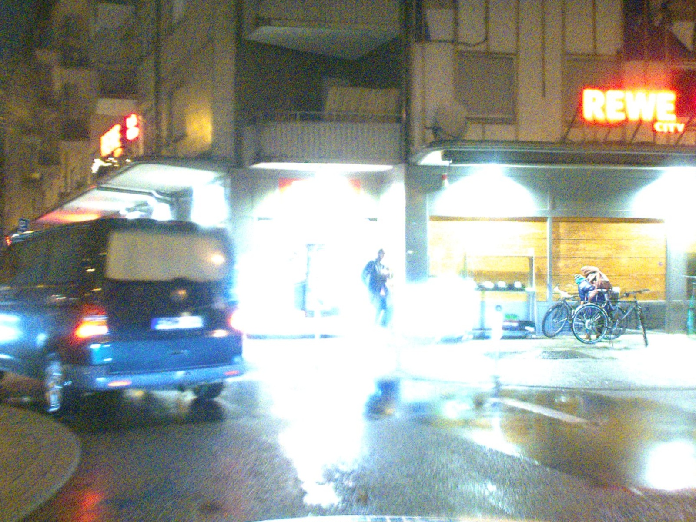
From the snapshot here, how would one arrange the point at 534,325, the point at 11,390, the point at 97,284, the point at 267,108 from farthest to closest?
the point at 267,108 → the point at 534,325 → the point at 11,390 → the point at 97,284

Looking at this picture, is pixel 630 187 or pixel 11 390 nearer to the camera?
pixel 11 390

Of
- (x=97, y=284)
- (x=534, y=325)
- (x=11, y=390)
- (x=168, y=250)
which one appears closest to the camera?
(x=97, y=284)

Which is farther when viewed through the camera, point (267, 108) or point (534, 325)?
point (267, 108)

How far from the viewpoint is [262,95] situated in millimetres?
15786

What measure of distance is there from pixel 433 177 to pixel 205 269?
8.38 metres

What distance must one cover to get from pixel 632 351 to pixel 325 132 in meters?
7.32

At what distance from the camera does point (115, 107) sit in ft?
72.9

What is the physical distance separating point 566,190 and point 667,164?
2.17 metres

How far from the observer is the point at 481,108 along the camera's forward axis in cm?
1501

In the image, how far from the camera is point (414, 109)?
14.8 meters

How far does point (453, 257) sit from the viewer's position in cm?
1475

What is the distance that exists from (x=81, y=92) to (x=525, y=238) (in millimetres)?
22620

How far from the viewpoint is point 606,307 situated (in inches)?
522

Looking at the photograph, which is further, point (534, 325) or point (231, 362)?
point (534, 325)

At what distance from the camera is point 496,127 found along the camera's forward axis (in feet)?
49.2

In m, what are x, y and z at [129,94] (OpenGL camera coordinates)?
(-7.26, 5.29, -23.58)

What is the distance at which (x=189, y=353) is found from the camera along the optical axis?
22.8 feet

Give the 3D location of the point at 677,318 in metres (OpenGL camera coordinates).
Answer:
(7.20, -1.20, -15.15)

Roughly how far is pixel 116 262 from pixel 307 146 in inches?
334

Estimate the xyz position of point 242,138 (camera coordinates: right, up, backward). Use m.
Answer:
(-2.31, 2.57, -15.50)

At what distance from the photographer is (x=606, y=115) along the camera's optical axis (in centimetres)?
1309

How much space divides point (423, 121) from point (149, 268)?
29.9 ft
